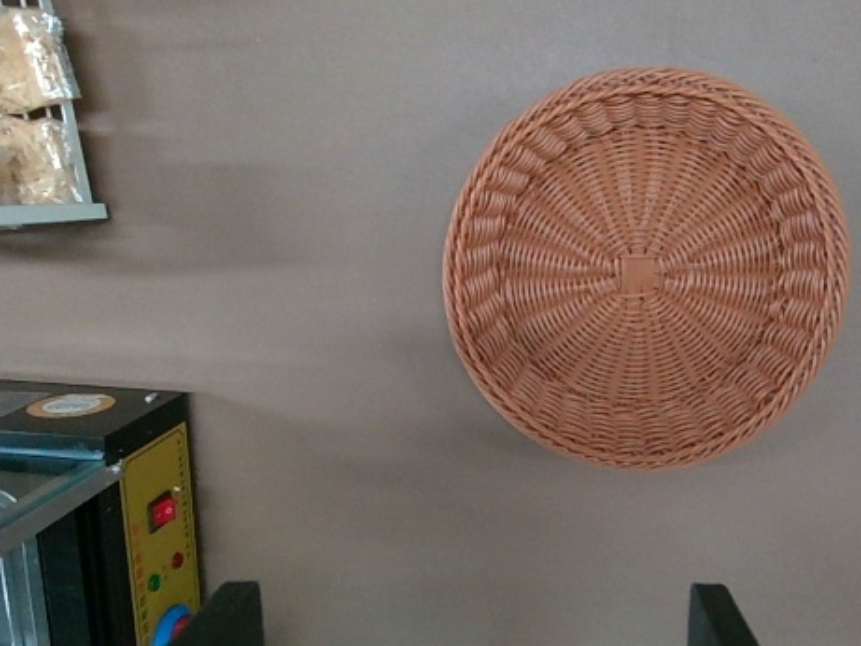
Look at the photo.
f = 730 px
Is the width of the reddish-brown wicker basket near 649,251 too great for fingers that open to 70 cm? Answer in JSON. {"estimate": false}
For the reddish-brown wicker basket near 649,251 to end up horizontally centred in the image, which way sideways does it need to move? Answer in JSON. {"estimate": "left"}
